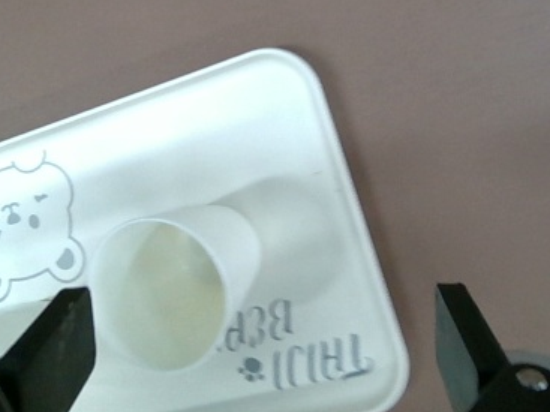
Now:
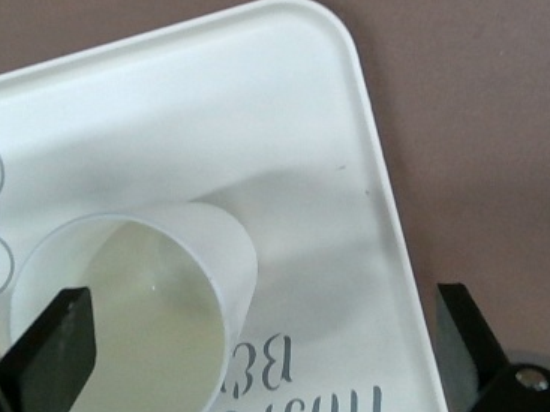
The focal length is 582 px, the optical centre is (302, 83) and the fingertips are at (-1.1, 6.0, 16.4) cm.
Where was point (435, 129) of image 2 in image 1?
[384, 139]
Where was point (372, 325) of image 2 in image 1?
[347, 289]
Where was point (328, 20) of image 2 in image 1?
[298, 66]
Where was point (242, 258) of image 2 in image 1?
[247, 245]
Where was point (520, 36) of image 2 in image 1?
[443, 64]
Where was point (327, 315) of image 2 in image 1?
[314, 283]
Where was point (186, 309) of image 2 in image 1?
[210, 283]
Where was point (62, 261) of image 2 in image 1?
[117, 253]
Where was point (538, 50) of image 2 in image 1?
[458, 74]
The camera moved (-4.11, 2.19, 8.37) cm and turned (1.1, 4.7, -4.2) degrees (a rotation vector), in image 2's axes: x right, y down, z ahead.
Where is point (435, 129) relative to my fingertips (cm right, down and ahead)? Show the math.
Match in image 1: (384, 139)
Lens distortion: small
Corrected for the turn = (384, 139) rotated by (-1.1, -4.7, 4.2) degrees = (331, 154)
Disparity in x = 331 - 435 = -104 px
Pixels from centre = 331 - 302 = 29 px
Depth = (focal length * move right - pixels from centre * move ahead) / disparity = (582 * (-4.11) - 29 * 8.37) / (-104) = (-2392.02 - 242.73) / (-104) = -2634.75 / (-104) = 25.3 cm
Right of the camera = (x - centre x) * depth / focal length = (435 - 302) * 25.3 / 582 = 5.8 cm
Down from the camera = (y - centre y) * depth / focal length = (129 - 83) * 25.3 / 582 = 2.0 cm
Offset = (right, down, depth) - fingertips = (5.8, 2.0, 25.3) - (-1.1, 6.0, 16.4) = (6.9, -4.0, 8.9) cm
Would closing now pinch that exact spot? no
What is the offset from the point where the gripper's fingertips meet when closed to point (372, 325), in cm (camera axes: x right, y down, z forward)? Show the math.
Match in image 1: (347, 289)
Lens distortion: small
Corrected for the turn = (347, 289) rotated by (-1.1, -4.7, 4.2) degrees = (284, 302)
Disparity in x = 284 - 372 = -88 px
Pixels from centre = 284 - 302 = -18 px
Depth = (focal length * move right - pixels from centre * move ahead) / disparity = (582 * (-4.11) - (-18) * 8.37) / (-88) = (-2392.02 - (-150.66)) / (-88) = -2241.36 / (-88) = 25.5 cm
Right of the camera = (x - centre x) * depth / focal length = (372 - 302) * 25.5 / 582 = 3.1 cm
Down from the camera = (y - centre y) * depth / focal length = (325 - 83) * 25.5 / 582 = 10.6 cm
Offset = (right, down, depth) - fingertips = (3.1, 10.6, 25.5) - (-1.1, 6.0, 16.4) = (4.2, 4.6, 9.1) cm
Would closing now pinch that exact spot? no
